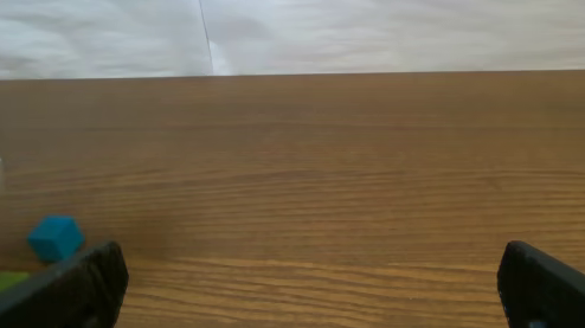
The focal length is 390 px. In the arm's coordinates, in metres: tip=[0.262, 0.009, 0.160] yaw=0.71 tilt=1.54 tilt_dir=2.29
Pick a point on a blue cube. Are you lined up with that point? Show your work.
Blue cube: at (56, 238)
Where the gripper would land if lowered straight down: below the picture
Error right in the picture ≈ -0.225 m
Error up in the picture ≈ 0.160 m
Picture right, in the arm's axes = (cos(yaw), sin(yaw)) = (cos(0.71), sin(0.71)) = (0.758, 0.652)
Picture up, in the arm's axes = (-sin(yaw), cos(yaw)) = (-0.652, 0.758)
Move = error right · picture right + error up · picture up = -0.225 · (0.758, 0.652) + 0.160 · (-0.652, 0.758) = (-0.275, -0.025) m
Target = tip + move = (0.262, 0.009) + (-0.275, -0.025) = (-0.013, -0.016) m
Length of the move = √((-0.275)² + (-0.025)²) = 0.276 m
Lined up (within 0.02 m)? 0.276 ≥ 0.02, so no
